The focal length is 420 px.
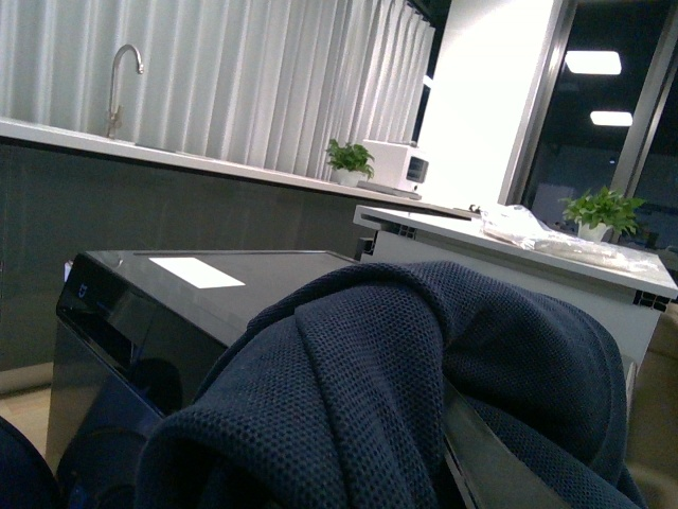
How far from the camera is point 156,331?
1.447 ft

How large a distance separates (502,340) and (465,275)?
18 mm

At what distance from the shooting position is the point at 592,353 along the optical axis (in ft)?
0.33

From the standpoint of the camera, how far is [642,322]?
2.198 feet

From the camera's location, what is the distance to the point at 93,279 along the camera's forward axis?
528 mm

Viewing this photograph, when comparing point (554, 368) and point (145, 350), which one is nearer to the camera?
point (554, 368)

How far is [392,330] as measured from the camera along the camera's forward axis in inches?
2.84

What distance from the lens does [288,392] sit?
0.207ft

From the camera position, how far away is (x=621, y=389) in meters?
0.10

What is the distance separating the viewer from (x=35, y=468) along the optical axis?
1.744 feet

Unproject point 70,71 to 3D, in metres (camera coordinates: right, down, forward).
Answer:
(-1.155, -0.806, 1.792)

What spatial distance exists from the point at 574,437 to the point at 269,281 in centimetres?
56.4

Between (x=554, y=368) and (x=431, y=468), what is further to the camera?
(x=554, y=368)

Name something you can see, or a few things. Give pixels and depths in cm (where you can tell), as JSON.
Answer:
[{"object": "clothes", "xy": [403, 362], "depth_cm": 6.9}, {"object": "long pale worktop", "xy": [212, 163]}]

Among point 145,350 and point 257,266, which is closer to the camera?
point 145,350

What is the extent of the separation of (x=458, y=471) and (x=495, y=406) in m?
0.04

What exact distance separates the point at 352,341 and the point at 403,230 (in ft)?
2.85

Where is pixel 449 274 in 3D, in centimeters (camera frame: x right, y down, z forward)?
(2.2, 0.3, 8.4)
